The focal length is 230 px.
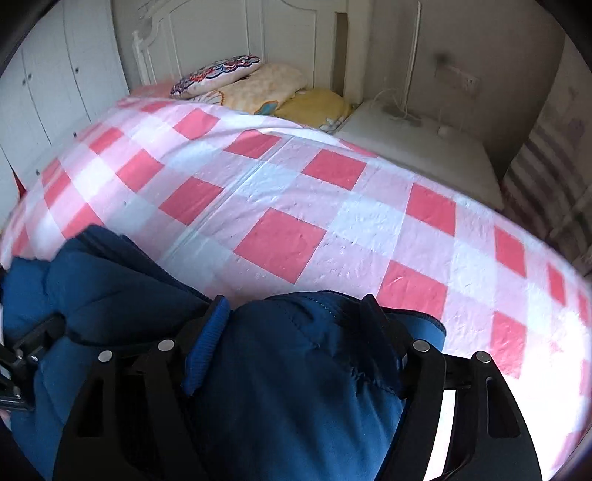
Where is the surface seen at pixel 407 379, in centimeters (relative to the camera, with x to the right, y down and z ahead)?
(3.7, 4.4, 6.1)

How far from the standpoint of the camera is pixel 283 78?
2.196 feet

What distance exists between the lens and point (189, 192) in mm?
220

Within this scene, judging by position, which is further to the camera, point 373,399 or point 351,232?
point 351,232

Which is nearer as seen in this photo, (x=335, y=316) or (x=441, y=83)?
(x=335, y=316)

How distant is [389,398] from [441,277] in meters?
0.129

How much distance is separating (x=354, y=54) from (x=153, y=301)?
90.5 centimetres

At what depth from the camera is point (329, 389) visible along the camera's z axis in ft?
0.249

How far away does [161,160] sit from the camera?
254 millimetres

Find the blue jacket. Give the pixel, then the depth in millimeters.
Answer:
(289, 370), 83 millimeters

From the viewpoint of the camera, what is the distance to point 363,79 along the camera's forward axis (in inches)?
26.33

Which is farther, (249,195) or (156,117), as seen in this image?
(156,117)

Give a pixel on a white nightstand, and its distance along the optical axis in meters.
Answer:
(414, 147), 0.530 meters

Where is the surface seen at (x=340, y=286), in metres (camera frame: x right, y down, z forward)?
(0.031, 0.028, 0.162)

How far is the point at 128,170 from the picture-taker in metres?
0.233

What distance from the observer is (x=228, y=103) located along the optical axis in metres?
0.564

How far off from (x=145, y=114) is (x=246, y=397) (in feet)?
1.342

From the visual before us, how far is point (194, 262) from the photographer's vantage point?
174 millimetres

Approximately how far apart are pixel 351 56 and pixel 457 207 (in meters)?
0.747
